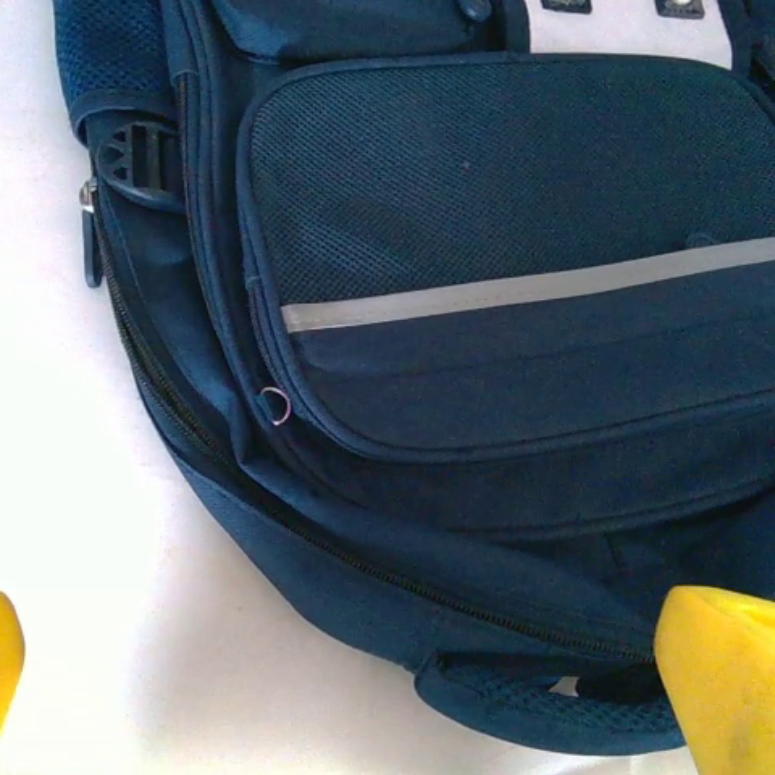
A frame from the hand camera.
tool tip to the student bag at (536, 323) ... 16 centimetres.
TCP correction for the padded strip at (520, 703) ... Right by 6 centimetres, down by 10 centimetres.
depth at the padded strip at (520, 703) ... 19 centimetres.
